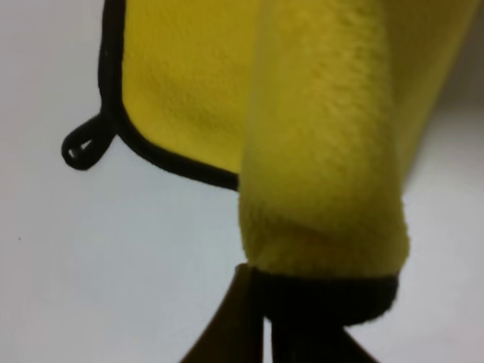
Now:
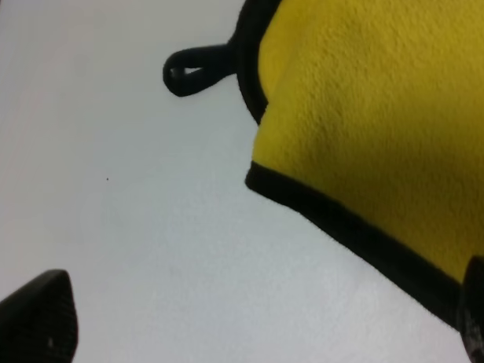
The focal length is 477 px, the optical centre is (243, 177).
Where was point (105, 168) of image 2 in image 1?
[20, 220]
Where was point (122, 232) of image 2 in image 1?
[53, 269]
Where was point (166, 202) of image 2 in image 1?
[77, 232]
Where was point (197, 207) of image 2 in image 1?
[102, 228]
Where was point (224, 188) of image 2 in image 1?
[116, 206]
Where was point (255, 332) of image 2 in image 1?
[180, 314]
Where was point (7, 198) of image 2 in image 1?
out of view
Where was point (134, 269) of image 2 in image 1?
[73, 296]
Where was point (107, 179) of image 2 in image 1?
[25, 229]
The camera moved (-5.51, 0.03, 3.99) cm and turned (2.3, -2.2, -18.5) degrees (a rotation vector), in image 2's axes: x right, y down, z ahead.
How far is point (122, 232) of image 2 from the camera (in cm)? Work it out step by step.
Same point in image 1: (53, 269)
Lens distortion: small
Without the rotation = (53, 269) rotated by (-2.3, 2.2, 18.5) degrees = (50, 225)
Parallax in x = 50 - 122 = -72 px
Pixels from centre = 50 - 243 = -193 px
Depth = (focal length · move right - pixels from centre · move ahead) / parallax = (477 · (-5.51) - (-193) · 3.99) / (-72) = (-2628.27 - (-770.07)) / (-72) = -1858.2 / (-72) = 25.8 cm
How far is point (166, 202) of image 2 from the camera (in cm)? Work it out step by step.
Same point in image 1: (77, 232)
Lens distortion: small
Without the rotation = (77, 232) rotated by (-2.3, 2.2, 18.5) degrees = (85, 198)
Parallax in x = 85 - 166 = -81 px
Pixels from centre = 85 - 243 = -158 px
Depth = (focal length · move right - pixels from centre · move ahead) / parallax = (477 · (-5.51) - (-158) · 3.99) / (-81) = (-2628.27 - (-630.42)) / (-81) = -1997.85 / (-81) = 24.7 cm
